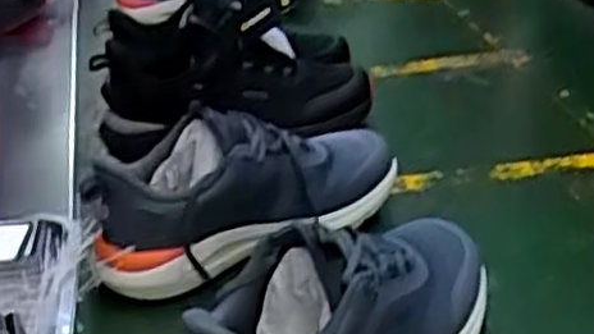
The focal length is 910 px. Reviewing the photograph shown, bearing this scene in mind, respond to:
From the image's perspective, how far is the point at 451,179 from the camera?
978 mm

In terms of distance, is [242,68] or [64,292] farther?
[242,68]

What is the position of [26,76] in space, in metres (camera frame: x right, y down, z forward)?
(-0.411, -0.138, 1.366)

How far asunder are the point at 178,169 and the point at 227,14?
0.322 meters

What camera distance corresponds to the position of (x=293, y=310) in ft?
2.112

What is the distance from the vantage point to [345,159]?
864 millimetres

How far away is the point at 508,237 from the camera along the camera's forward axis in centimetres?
88.7

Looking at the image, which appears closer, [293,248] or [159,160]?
[293,248]

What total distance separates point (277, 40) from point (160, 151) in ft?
0.971

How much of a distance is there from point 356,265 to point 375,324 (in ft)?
0.159

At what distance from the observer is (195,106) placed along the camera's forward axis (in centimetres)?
78.9

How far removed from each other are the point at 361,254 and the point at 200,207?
0.201 m

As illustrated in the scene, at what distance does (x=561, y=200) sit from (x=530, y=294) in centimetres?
15.1

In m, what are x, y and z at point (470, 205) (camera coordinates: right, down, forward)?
(0.171, 0.038, 0.920)

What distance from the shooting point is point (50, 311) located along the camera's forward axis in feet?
2.284

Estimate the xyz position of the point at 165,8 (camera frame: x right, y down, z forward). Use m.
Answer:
(-0.194, -0.235, 1.348)

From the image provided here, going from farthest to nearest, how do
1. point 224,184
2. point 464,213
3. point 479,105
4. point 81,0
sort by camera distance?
point 81,0 > point 479,105 > point 464,213 > point 224,184

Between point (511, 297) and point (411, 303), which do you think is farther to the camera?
point (511, 297)

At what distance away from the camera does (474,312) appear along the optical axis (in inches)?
28.81

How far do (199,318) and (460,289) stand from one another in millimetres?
242

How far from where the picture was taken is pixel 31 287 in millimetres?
703

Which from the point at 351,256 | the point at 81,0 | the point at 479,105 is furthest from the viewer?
the point at 81,0

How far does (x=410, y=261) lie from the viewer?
695 mm
